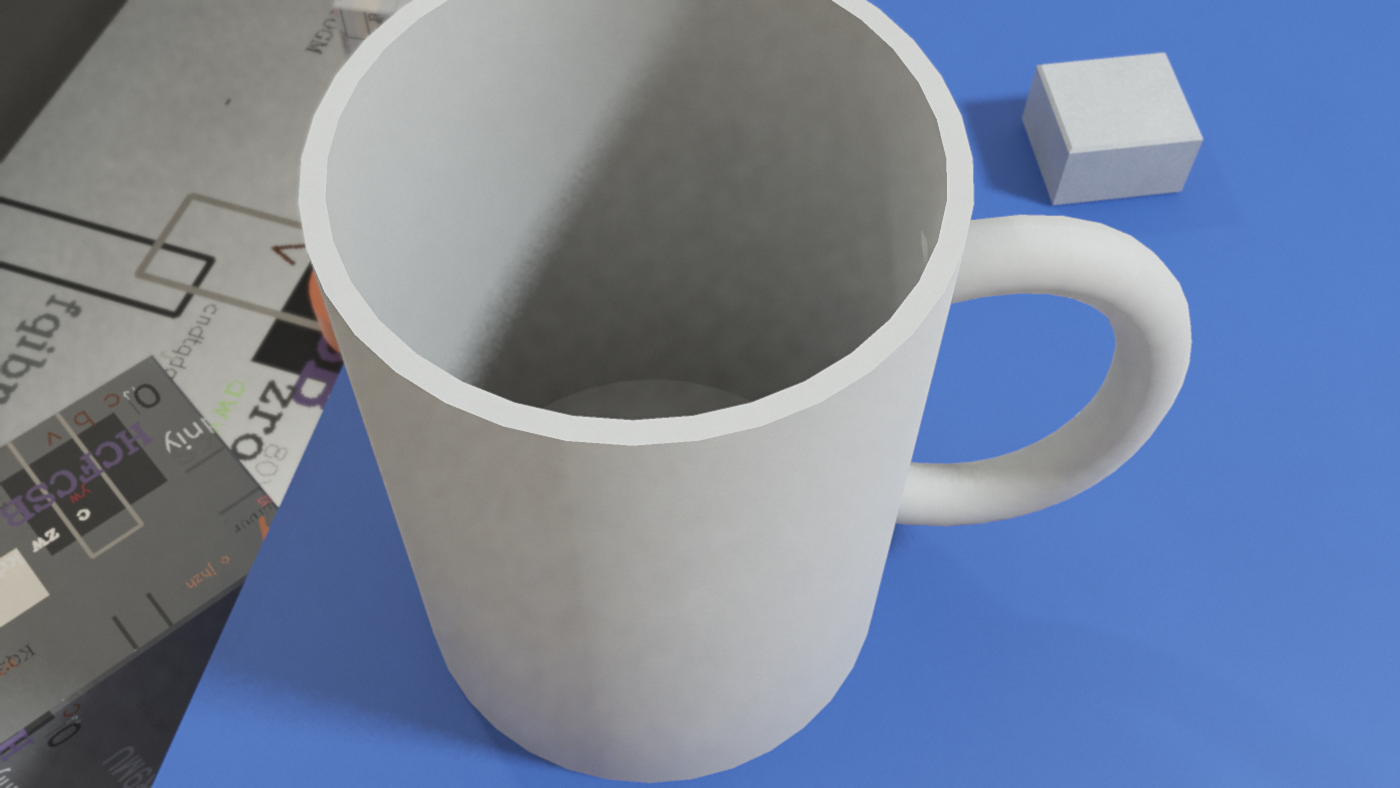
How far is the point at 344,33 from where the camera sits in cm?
60.2

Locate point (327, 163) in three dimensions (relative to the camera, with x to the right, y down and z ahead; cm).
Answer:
(-4.2, -2.6, 17.2)

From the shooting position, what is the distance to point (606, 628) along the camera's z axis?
189 mm

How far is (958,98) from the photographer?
12.57 inches

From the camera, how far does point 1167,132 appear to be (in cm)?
29.2

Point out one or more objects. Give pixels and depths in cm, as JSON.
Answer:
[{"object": "block", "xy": [1110, 128], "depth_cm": 29.2}]

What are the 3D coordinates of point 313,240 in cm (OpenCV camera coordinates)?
(-4.2, -1.7, 16.5)

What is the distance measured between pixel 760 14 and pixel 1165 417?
4.86 inches

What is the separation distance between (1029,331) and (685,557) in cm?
13.4

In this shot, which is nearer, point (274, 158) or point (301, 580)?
point (301, 580)

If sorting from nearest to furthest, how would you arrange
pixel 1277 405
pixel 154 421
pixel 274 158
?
1. pixel 1277 405
2. pixel 154 421
3. pixel 274 158

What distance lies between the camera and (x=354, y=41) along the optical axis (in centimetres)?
60.4

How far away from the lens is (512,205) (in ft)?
0.73

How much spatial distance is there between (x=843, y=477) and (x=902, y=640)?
0.09 metres

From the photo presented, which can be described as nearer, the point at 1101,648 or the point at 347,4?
the point at 1101,648

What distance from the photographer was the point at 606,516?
16.4cm

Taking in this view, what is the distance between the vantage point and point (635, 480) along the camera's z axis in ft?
0.52

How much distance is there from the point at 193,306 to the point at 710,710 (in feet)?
1.43
